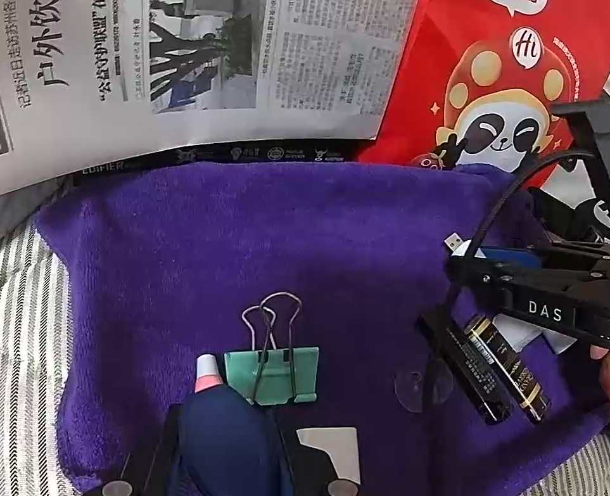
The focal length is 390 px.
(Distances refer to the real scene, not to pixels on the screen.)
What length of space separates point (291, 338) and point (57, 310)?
0.422 ft

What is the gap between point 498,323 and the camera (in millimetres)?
239

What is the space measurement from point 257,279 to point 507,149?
25.2cm

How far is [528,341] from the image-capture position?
0.224 meters

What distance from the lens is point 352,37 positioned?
0.688ft

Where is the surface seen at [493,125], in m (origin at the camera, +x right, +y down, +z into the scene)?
(0.154, -0.103, 0.278)

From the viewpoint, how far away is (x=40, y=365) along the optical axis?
155mm

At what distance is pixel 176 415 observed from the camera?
0.094 meters

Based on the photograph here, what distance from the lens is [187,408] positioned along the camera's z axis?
90 millimetres

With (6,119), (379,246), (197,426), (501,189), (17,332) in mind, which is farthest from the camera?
(501,189)

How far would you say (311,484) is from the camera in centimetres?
7.6

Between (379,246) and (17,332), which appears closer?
(17,332)

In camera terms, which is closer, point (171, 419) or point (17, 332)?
point (171, 419)

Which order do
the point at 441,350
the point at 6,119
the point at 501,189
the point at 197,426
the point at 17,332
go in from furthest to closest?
the point at 501,189
the point at 441,350
the point at 17,332
the point at 6,119
the point at 197,426

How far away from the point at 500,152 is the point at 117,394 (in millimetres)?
333

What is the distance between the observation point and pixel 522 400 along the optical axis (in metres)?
0.201

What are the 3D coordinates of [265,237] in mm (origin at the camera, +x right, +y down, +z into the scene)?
(-23, -6, 233)

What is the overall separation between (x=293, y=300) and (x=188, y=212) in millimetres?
77

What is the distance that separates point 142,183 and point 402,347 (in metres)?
0.172

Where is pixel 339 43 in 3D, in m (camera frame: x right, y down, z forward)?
(0.025, -0.122, 0.210)

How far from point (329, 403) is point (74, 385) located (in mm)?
117

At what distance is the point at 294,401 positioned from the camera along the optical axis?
0.169 meters
